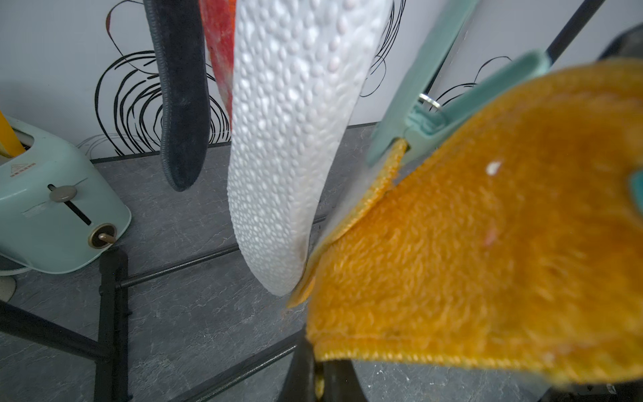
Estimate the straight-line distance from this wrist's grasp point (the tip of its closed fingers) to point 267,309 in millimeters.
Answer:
316

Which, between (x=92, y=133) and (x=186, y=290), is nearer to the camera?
(x=186, y=290)

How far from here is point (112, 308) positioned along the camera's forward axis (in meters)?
0.320

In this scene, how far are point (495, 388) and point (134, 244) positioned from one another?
656 millimetres

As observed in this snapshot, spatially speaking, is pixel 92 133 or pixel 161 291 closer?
pixel 161 291

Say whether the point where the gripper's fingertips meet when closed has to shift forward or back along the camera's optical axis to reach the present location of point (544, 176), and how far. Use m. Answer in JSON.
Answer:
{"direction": "back", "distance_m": 0.045}

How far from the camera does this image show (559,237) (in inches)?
1.85

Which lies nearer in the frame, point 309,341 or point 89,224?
point 309,341

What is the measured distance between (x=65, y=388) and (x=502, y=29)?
1073 millimetres

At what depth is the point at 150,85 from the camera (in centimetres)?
48.2

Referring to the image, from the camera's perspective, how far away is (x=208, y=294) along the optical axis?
1.229 ft

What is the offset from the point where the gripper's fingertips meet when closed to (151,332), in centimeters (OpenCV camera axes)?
(-24.8, 12.9, 23.6)

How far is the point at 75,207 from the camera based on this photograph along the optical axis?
30.5cm

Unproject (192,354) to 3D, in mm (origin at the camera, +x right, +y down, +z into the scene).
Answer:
(-184, 204, 324)

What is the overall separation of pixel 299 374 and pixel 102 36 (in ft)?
1.997

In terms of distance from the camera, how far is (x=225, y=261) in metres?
0.413

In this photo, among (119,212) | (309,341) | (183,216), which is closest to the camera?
(309,341)

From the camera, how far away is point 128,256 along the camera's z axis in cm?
38.9

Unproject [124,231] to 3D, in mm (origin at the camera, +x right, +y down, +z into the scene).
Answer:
(-341, 46, 392)

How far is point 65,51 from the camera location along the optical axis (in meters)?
0.394

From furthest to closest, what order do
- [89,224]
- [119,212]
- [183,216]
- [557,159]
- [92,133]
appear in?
[92,133], [183,216], [119,212], [89,224], [557,159]

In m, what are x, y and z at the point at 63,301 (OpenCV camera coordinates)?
(-0.384, 0.137, 0.335)

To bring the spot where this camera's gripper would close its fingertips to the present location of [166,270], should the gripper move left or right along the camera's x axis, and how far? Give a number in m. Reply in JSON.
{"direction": "left", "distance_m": 0.252}

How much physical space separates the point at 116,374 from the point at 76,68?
49.4 cm

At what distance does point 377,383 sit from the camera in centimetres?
34.0

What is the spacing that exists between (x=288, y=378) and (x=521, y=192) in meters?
0.075

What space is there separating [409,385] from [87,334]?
1.569ft
